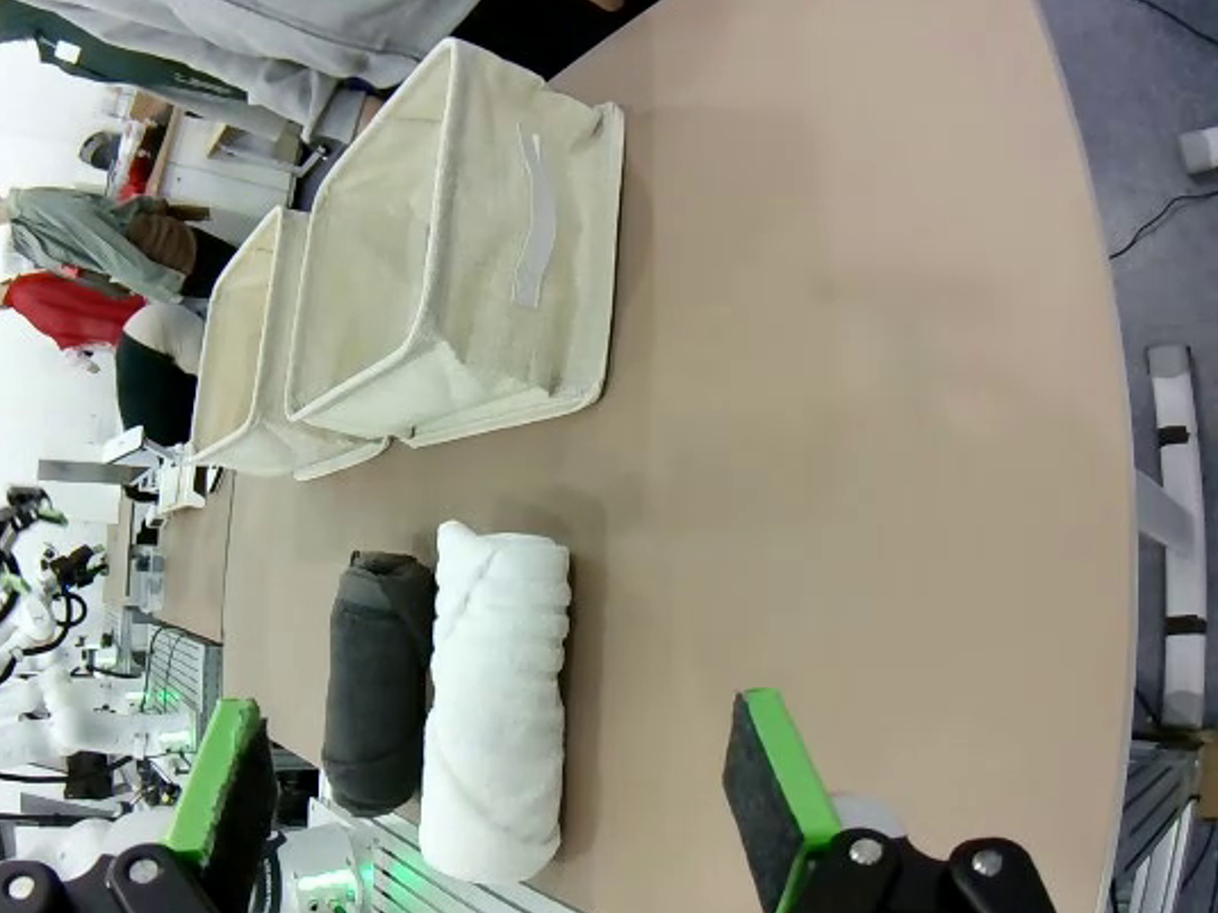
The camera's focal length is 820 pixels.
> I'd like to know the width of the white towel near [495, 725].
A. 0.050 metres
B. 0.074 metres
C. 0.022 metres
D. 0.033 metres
B.
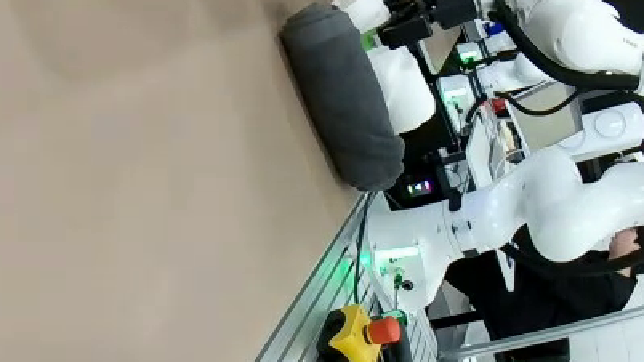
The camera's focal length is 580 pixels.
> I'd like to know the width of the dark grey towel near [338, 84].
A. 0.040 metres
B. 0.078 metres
B.
